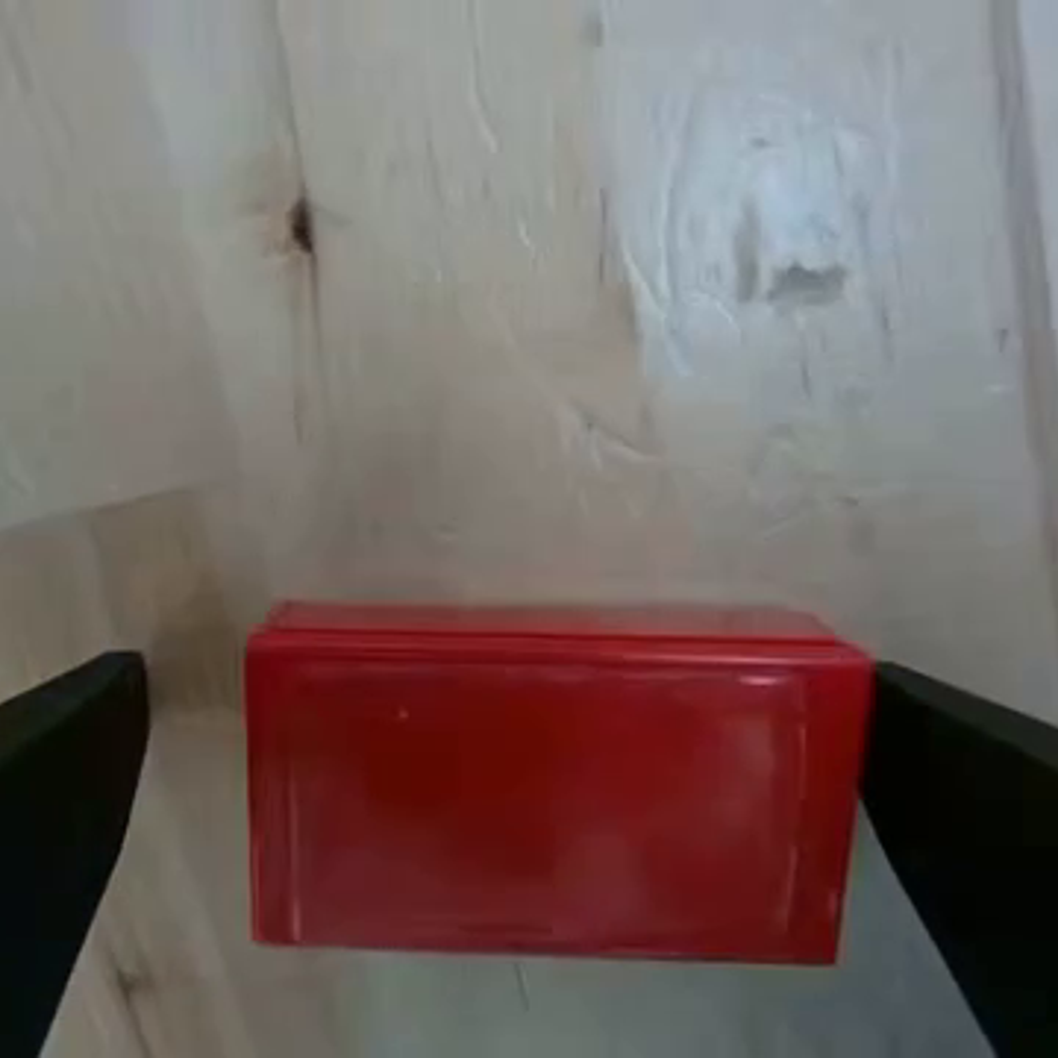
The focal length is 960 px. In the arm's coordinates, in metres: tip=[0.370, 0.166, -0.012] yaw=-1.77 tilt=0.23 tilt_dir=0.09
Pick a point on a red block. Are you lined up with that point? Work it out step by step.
Red block: at (556, 780)
Going straight down, the gripper lands at: (506, 695)
Offset right in the picture ~ 0.004 m
Offset up in the picture ~ -0.003 m
Picture right, in the arm's axes = (cos(yaw), sin(yaw)) = (cos(-1.77), sin(-1.77)) = (-0.198, -0.980)
Picture up, in the arm's axes = (-sin(yaw), cos(yaw)) = (0.980, -0.198)
Move = offset right * picture right + offset up * picture up = 0.004 * (-0.198, -0.980) + (-0.003) * (0.980, -0.198) = (-0.004, -0.003) m
Target = tip + move = (0.370, 0.166) + (-0.004, -0.003) = (0.366, 0.163) m
Length of the move = sqrt((-0.004)**2 + (-0.003)**2) = 0.005 m
Lined up (within 0.02 m)? 0.005 < 0.02, so yes
